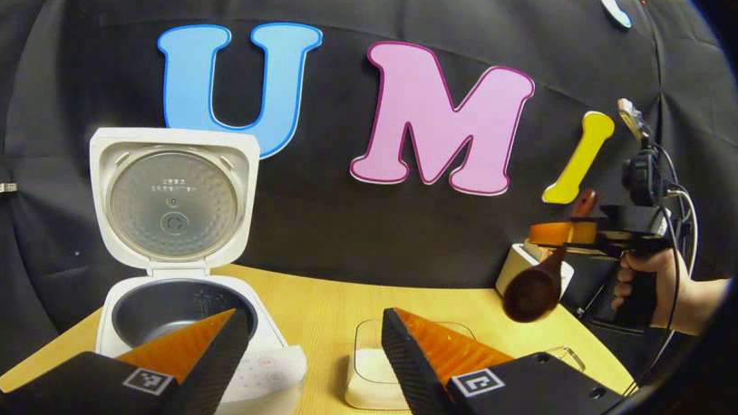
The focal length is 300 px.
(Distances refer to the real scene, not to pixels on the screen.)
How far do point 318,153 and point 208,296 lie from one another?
36.6cm

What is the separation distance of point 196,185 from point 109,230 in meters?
0.16

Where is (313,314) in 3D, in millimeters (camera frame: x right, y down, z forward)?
(-118, 281, 615)

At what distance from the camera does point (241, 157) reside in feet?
1.23

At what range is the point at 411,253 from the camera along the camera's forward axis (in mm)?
696

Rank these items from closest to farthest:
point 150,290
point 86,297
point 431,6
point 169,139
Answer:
1. point 169,139
2. point 150,290
3. point 431,6
4. point 86,297

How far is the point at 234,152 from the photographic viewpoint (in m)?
0.36

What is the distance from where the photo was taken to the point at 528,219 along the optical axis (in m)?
0.68

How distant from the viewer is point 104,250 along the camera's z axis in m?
0.57

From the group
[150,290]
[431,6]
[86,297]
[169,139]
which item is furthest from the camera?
[86,297]

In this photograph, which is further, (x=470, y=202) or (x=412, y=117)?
(x=470, y=202)

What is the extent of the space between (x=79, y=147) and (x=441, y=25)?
3.006 ft

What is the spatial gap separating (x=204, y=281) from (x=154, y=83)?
469mm

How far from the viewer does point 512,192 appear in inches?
24.90

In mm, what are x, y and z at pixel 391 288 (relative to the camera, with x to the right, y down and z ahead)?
(67, 254, 776)

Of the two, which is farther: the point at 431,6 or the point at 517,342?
the point at 517,342

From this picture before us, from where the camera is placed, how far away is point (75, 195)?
0.47 metres

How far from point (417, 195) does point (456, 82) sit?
0.902 feet

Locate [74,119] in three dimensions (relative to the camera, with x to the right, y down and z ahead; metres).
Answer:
(-0.726, -0.242, 0.410)

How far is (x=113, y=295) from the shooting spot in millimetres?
280

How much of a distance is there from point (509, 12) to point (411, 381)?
69.1 centimetres

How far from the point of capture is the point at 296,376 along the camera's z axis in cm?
23.3
